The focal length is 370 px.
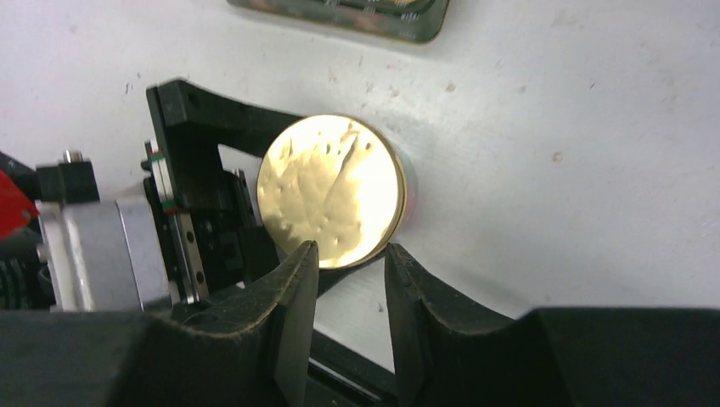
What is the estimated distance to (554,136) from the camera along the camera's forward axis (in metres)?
0.222

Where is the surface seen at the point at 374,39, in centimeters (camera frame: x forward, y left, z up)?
(25.1, -1.2, 11.2)

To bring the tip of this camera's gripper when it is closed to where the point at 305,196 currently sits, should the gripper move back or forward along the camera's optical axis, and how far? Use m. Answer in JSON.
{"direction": "forward", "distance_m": 0.048}

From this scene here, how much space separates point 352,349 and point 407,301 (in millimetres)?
198

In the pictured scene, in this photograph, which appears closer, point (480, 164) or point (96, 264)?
point (96, 264)

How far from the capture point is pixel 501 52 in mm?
229

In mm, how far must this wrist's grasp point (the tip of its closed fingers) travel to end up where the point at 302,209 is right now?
57

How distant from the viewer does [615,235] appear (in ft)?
0.704

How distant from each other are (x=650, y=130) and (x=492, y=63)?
0.319 feet

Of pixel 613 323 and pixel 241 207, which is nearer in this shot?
pixel 613 323

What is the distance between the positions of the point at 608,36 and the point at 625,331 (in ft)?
0.796

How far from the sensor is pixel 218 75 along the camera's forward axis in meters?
0.287

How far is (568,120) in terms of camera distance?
220 mm

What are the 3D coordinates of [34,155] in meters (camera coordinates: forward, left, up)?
(0.348, 0.309, 0.046)

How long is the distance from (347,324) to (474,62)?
0.197m

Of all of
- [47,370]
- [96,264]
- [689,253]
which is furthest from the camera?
[689,253]

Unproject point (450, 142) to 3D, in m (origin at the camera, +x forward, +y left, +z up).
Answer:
(0.239, -0.060, 0.039)

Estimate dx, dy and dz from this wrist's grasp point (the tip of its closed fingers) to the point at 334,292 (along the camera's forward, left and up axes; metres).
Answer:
(0.118, 0.014, -0.047)

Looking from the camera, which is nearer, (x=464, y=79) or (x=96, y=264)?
(x=96, y=264)

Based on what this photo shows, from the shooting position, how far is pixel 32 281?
160mm

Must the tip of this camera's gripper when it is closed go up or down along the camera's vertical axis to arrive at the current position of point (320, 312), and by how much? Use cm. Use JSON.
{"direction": "down", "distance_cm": 6.2}

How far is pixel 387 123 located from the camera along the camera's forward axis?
251mm

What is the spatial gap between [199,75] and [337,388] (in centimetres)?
26.4

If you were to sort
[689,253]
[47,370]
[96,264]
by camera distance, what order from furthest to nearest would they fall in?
[689,253]
[96,264]
[47,370]

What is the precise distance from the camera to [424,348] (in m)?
0.065

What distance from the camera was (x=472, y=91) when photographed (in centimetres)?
23.4

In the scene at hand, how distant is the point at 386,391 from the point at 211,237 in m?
0.166
